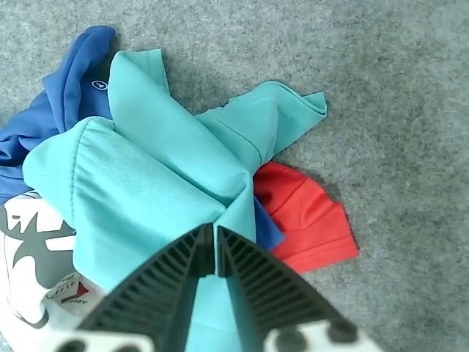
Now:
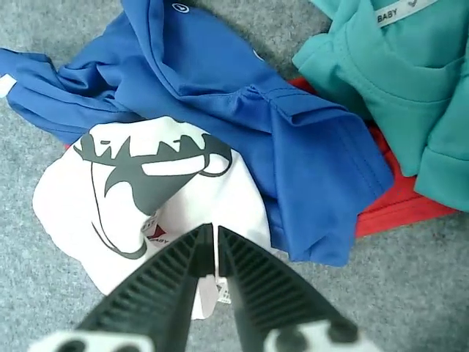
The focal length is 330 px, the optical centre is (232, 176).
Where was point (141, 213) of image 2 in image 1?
[41, 287]
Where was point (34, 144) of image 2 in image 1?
out of view
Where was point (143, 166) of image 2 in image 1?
[47, 241]
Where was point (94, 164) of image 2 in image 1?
[6, 237]
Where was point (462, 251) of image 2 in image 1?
[359, 293]
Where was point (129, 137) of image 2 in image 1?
[36, 213]
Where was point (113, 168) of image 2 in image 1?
[21, 242]
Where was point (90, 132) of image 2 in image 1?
[4, 205]
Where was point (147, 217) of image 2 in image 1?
[47, 290]
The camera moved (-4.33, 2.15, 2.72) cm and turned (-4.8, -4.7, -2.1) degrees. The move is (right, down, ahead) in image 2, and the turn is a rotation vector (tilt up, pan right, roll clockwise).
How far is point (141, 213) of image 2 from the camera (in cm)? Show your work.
In image 1: (41, 287)
Lens distortion: small
Corrected for the turn = (41, 287) rotated by (4.8, 4.7, 2.1) degrees = (76, 247)
Parallax in x = 76 - 141 = -65 px
Pixels from centre = 76 - 232 = -156 px
Depth = (focal length * move right - pixels from centre * move ahead) / parallax = (330 * (-4.33) - (-156) * 2.72) / (-65) = (-1428.9 - (-424.32)) / (-65) = -1004.58 / (-65) = 15.5 cm
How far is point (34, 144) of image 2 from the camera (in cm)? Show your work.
In image 1: out of view, so can't triangulate
Depth by eye ~ 30.2 cm
